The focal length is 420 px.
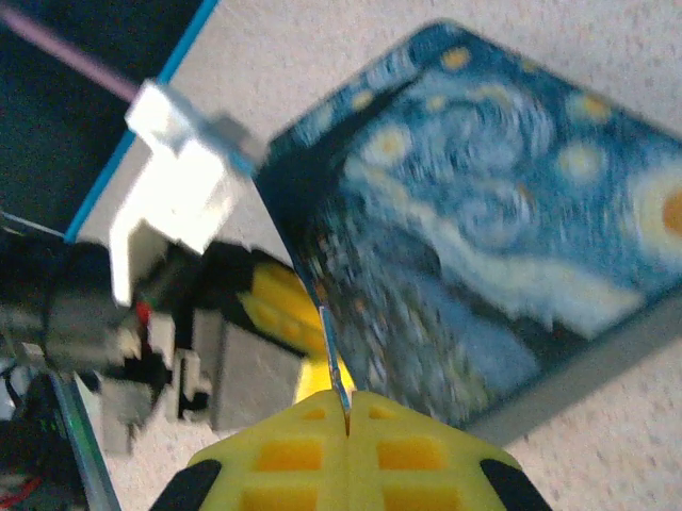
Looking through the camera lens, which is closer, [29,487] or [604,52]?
[604,52]

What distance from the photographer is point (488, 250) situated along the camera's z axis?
14.8 centimetres

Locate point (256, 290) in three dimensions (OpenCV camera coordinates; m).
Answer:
(-0.039, 0.014, 0.189)

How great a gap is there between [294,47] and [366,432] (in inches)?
17.12

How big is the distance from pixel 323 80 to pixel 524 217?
28.5cm

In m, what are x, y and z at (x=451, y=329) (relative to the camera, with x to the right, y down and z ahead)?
(0.037, 0.024, 0.143)

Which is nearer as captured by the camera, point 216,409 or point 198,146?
point 198,146

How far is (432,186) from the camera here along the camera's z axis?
0.563 feet

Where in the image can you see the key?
(334,356)

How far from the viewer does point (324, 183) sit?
20.3 cm

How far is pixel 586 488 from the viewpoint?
0.173 m

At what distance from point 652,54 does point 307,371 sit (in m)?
0.239

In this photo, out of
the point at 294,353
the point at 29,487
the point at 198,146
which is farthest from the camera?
the point at 29,487

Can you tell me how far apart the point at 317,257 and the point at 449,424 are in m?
0.089

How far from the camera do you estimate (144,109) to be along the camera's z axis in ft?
0.519

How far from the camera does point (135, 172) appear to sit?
21.51 inches

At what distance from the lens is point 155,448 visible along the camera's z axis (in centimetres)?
33.8

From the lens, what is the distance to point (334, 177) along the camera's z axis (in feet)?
0.662
